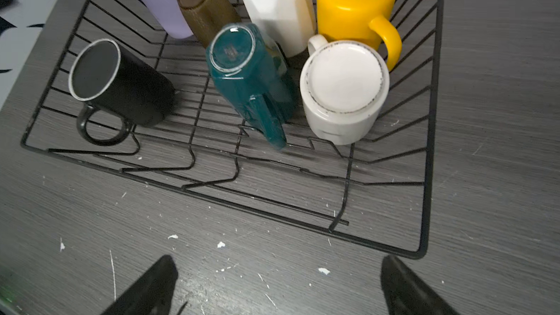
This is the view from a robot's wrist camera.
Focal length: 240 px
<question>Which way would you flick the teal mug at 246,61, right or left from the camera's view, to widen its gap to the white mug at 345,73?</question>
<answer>left</answer>
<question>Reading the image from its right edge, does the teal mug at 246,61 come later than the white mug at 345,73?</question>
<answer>yes</answer>
